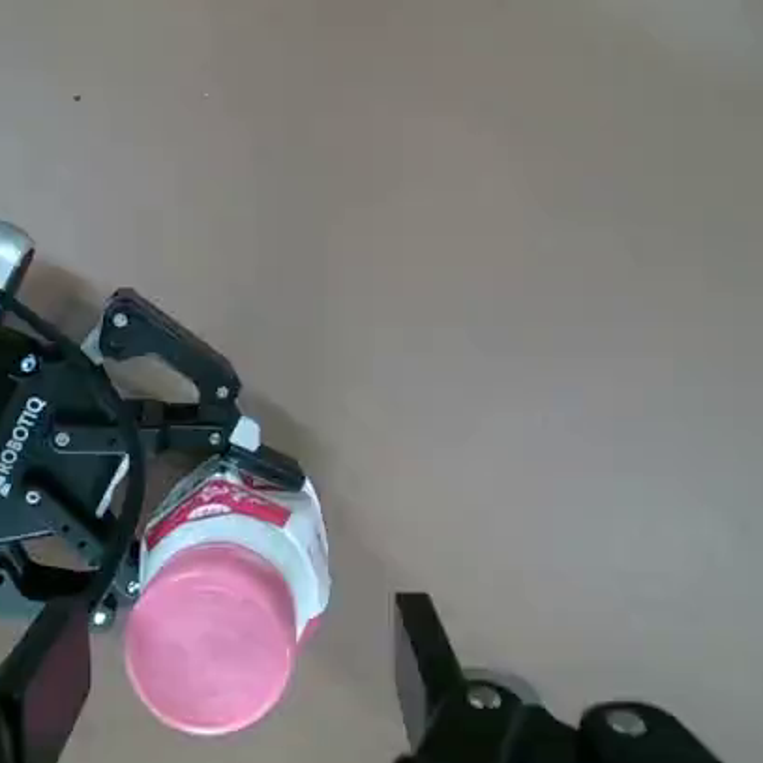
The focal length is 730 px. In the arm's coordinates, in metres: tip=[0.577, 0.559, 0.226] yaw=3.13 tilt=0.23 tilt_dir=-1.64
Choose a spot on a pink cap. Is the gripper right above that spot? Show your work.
Pink cap: at (210, 636)
Going straight down, the gripper lands at: (248, 602)
Error right in the image ~ -0.009 m
Error up in the image ~ -0.007 m
Image right, in the arm's axes = (cos(yaw), sin(yaw)) = (cos(3.13), sin(3.13)) = (-1.000, 0.012)
Image up, in the arm's axes = (-sin(yaw), cos(yaw)) = (-0.012, -1.000)
Move = error right * image right + error up * image up = -0.009 * (-1.000, 0.012) + (-0.007) * (-0.012, -1.000) = (0.009, 0.007) m
Target = tip + move = (0.577, 0.559) + (0.009, 0.007) = (0.586, 0.566) m
Distance to move = sqrt(0.009**2 + 0.007**2) = 0.011 m
Lined up (within 0.02 m)? 0.011 < 0.02, so yes
